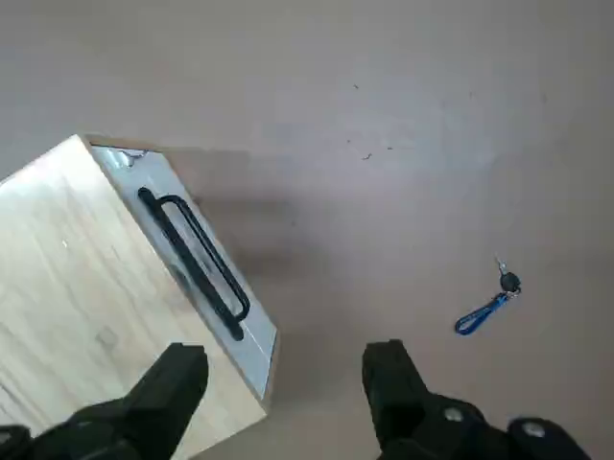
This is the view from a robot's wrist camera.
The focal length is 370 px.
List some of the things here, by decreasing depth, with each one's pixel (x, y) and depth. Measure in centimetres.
1. key with blue lanyard: [509, 283], 58.9 cm
2. wooden box: [107, 262], 36.5 cm

